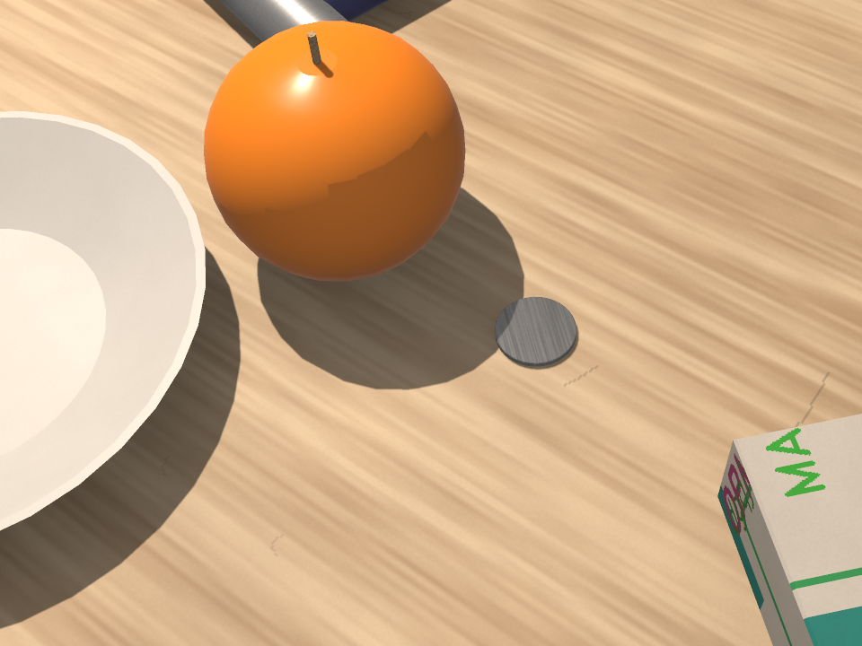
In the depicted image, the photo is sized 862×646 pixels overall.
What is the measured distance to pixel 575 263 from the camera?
37.5 cm

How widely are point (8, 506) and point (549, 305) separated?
16.9 cm

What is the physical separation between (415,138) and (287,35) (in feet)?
0.17

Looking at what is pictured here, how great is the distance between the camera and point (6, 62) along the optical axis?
0.45 m

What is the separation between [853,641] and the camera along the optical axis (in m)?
0.27

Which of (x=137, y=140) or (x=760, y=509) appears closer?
(x=760, y=509)

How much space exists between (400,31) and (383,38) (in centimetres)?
10.7

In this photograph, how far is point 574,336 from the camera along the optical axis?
1.169ft

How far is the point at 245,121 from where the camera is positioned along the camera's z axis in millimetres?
329

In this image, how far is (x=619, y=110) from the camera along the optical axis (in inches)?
16.27

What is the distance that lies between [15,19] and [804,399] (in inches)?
13.30

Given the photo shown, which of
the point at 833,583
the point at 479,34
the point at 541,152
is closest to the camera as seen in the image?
the point at 833,583

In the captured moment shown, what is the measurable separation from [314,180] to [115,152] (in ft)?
0.33

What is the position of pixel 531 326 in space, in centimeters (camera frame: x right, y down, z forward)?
(3.1, 0.1, 36.0)

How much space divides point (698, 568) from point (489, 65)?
20.7cm

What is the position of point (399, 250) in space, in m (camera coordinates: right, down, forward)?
(-0.009, -0.022, 0.346)

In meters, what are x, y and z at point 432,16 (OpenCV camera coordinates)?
(0.001, -0.119, 0.450)

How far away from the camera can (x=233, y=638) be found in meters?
0.31

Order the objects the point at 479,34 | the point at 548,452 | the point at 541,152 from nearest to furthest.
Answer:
1. the point at 548,452
2. the point at 541,152
3. the point at 479,34

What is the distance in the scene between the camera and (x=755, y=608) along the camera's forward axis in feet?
1.00

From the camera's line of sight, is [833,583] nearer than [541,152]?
Yes

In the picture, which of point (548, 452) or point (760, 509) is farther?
point (548, 452)

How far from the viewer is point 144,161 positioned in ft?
1.26
